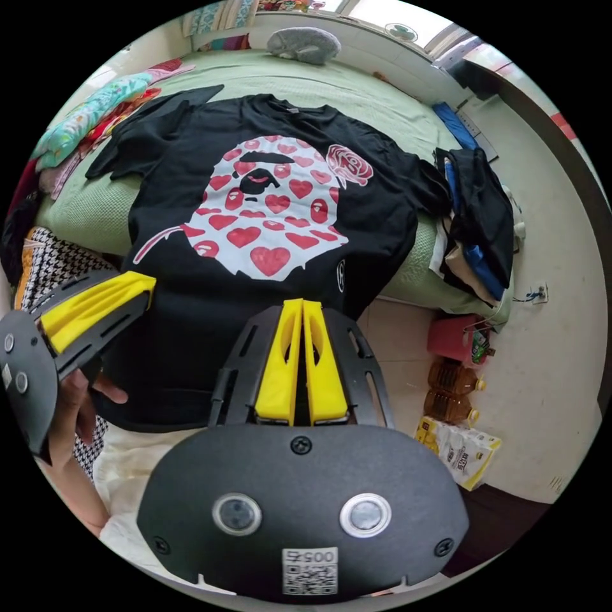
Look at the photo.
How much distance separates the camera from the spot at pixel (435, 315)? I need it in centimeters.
Estimated at 94.6 cm.
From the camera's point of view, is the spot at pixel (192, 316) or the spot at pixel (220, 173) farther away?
The spot at pixel (220, 173) is further.
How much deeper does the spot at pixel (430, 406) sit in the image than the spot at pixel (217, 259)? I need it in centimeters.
That's about 66.9 cm.
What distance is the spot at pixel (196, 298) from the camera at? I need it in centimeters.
Depth: 16.0 cm.
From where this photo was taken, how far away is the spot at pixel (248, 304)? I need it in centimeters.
I'd estimate 17.2 cm.
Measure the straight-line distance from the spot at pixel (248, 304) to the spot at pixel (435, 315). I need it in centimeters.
~117.3 cm
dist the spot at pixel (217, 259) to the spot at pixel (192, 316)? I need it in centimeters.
The distance is about 6.5 cm.
